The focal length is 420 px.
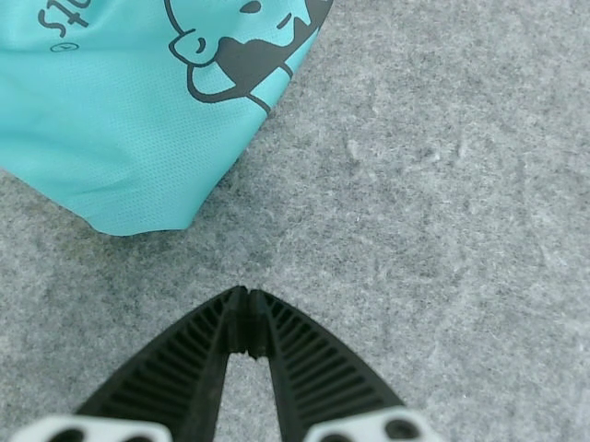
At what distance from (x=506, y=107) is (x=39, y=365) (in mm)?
251

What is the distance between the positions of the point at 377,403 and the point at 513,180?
162 millimetres

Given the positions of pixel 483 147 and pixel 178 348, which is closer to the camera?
pixel 178 348

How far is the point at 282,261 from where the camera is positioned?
0.193 metres

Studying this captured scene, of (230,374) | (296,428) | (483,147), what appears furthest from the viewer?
(483,147)

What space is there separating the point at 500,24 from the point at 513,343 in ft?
0.539

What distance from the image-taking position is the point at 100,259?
19.4 cm

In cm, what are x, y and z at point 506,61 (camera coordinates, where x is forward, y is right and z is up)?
(21.9, 11.3, 8.0)

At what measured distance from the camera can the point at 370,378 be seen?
0.282ft

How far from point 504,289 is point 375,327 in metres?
0.061

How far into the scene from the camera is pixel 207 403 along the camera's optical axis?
3.41 inches

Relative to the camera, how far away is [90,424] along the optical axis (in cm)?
6.9

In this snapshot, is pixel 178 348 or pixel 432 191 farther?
pixel 432 191

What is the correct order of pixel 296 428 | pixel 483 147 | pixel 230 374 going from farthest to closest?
pixel 483 147, pixel 230 374, pixel 296 428

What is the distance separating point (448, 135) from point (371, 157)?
0.040 metres

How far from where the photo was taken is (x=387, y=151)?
0.207 meters

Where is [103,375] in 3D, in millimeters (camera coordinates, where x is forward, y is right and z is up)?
(182, -81, -69)

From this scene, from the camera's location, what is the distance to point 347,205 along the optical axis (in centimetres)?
20.0

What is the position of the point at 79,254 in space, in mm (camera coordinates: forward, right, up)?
(194, -97, -18)

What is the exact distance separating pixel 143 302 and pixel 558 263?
0.190 metres

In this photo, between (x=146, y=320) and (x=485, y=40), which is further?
(x=485, y=40)

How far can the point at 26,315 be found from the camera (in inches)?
7.39

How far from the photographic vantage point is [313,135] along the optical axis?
20.9cm
